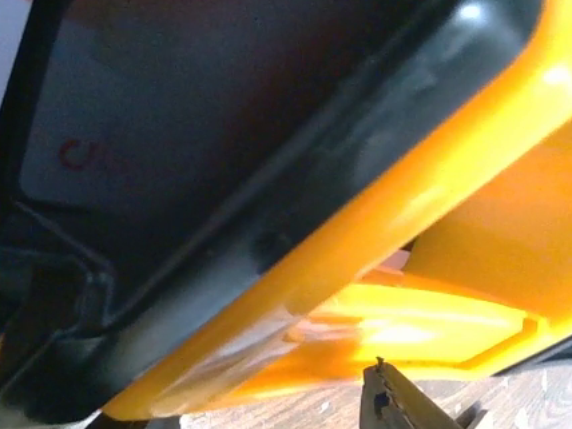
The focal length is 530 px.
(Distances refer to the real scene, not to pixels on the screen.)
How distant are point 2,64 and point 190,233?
1.56 inches

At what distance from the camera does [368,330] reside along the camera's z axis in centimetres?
9.2

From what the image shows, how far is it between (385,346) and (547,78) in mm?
69

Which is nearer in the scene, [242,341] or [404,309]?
[242,341]

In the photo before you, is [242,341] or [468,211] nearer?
[242,341]

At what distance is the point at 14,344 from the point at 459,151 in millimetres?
51

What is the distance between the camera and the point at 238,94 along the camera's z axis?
50 mm

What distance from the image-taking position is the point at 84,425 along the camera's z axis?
9.5 cm

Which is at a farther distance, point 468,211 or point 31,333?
point 468,211

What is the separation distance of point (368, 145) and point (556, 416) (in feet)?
1.080

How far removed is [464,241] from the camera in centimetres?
14.6

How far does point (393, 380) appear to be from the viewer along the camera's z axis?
0.274 feet

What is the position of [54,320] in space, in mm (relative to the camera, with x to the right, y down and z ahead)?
(-25, 12, 56)

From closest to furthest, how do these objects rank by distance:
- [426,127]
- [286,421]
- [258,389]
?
[426,127]
[258,389]
[286,421]

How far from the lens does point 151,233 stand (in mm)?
54

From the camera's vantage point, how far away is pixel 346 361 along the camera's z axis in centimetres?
9.8

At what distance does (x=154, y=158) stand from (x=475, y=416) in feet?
0.708

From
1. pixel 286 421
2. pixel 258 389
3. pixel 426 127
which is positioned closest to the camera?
pixel 426 127

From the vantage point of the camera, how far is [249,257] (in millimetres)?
52

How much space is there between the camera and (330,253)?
0.054 m

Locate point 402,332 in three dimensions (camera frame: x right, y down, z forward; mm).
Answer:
(22, 22, 98)

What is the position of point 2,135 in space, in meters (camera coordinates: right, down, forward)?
(-0.039, -0.011, 0.070)
